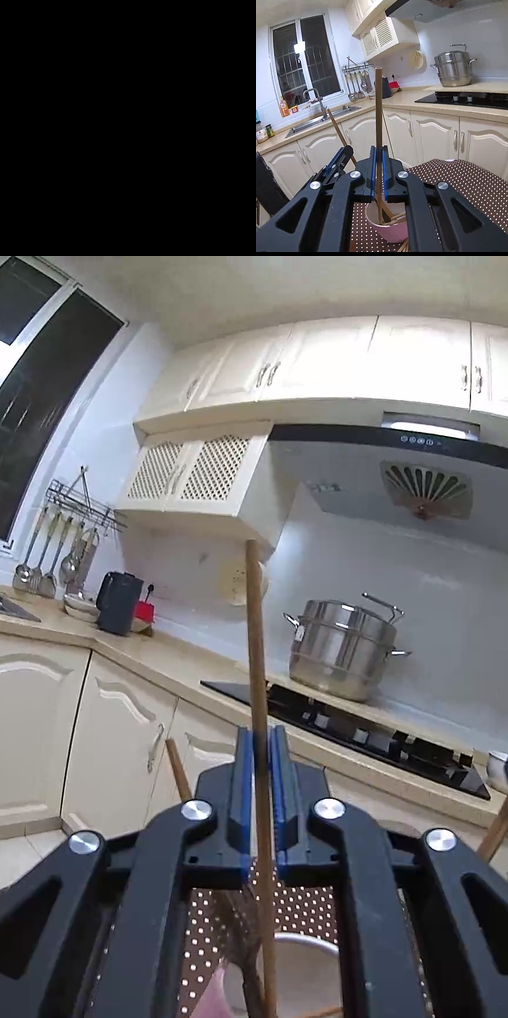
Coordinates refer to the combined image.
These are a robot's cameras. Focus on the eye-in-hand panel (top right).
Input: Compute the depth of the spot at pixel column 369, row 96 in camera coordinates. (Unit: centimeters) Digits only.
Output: 171.5
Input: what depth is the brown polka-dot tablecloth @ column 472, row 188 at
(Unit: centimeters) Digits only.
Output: 25.9
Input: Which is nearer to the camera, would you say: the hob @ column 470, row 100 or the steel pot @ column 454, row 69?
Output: hob
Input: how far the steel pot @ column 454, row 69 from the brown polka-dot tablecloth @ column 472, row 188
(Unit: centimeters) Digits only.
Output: 75.0
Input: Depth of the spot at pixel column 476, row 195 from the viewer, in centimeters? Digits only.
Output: 23.5
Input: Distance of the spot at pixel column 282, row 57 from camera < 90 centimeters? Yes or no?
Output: No.
